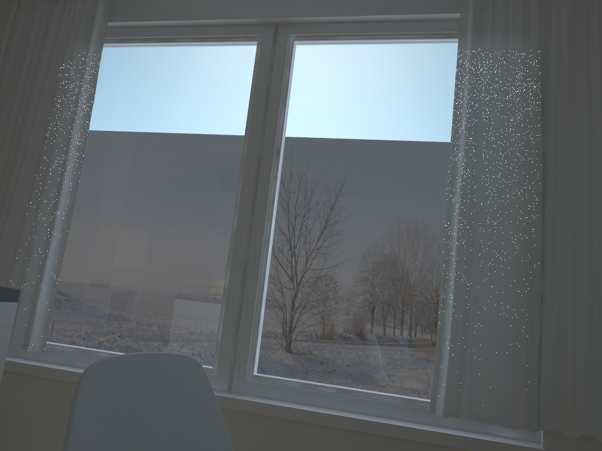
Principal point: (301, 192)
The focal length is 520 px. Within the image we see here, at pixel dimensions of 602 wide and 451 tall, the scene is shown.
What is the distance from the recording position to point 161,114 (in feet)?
9.59

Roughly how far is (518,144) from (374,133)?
0.68 metres

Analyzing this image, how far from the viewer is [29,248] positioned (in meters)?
2.70

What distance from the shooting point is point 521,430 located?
215 centimetres

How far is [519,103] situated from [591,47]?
1.38 ft

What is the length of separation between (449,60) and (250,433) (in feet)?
6.61

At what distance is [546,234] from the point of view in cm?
216

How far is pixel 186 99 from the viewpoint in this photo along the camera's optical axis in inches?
114

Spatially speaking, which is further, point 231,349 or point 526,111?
point 231,349

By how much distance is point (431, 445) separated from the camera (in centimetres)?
216

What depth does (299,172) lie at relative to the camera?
266 cm

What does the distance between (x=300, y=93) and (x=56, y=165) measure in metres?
1.37

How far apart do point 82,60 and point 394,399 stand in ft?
8.04

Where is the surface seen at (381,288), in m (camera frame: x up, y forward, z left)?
(-0.45, 2.44, -0.38)

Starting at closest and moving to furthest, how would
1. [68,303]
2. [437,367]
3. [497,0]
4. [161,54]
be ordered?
[437,367] < [497,0] < [68,303] < [161,54]

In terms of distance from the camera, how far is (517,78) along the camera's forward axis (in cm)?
234

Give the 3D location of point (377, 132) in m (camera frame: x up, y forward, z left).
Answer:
(0.30, 2.61, -0.38)

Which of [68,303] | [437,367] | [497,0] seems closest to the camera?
[437,367]

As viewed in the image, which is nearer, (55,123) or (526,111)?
(526,111)

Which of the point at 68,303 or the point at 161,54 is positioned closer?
the point at 68,303

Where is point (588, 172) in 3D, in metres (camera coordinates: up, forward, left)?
(0.09, 2.18, -1.21)

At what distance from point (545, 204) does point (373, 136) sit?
0.85m

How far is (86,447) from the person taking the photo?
73 centimetres
